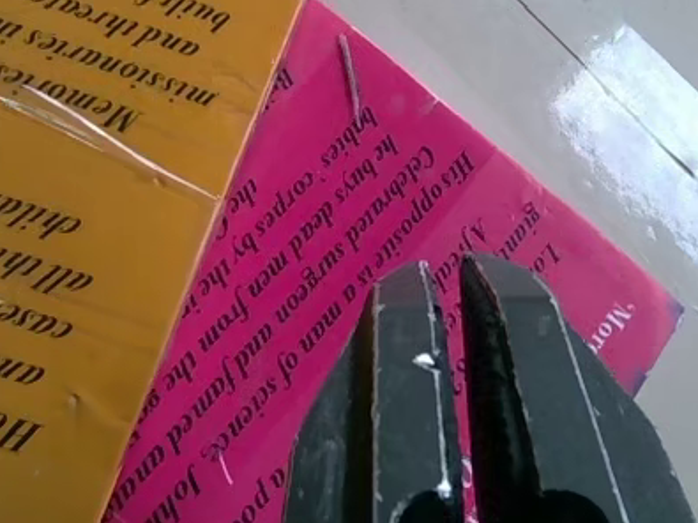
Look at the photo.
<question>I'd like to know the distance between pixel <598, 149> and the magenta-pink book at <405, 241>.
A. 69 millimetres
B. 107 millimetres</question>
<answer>A</answer>
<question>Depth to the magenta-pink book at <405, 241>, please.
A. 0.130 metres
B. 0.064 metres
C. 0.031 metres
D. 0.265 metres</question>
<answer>A</answer>
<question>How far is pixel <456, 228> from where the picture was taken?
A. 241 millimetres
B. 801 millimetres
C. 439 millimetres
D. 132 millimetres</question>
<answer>D</answer>
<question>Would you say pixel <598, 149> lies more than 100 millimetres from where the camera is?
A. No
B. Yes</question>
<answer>B</answer>
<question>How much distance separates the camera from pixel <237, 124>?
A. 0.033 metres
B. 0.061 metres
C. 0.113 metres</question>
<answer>C</answer>
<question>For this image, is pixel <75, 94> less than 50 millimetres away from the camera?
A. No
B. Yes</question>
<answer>A</answer>
